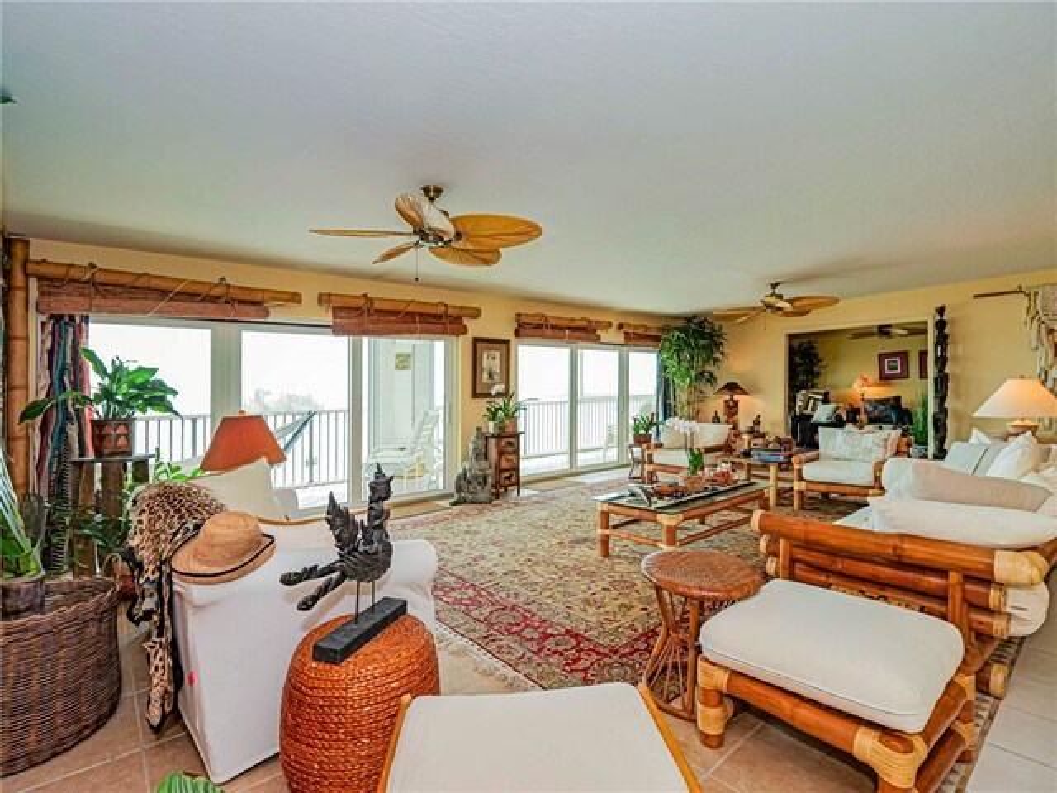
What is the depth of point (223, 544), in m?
1.524
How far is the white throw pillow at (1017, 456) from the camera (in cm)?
281.2
